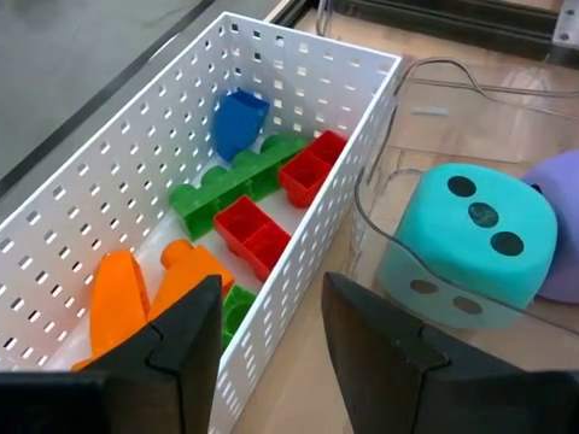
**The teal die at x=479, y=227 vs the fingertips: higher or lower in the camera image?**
higher

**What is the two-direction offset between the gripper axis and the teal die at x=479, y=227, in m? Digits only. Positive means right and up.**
[+0.129, -0.025]

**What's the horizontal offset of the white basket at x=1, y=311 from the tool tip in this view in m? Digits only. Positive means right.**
-0.147

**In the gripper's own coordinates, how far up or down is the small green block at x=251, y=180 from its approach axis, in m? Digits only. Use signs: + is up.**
-0.024

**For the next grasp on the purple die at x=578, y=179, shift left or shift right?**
right

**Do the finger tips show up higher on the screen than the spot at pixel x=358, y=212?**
no

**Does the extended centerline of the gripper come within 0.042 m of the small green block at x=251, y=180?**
yes

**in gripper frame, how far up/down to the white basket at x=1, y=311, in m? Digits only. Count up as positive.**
-0.070

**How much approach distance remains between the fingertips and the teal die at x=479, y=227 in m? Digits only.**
0.116

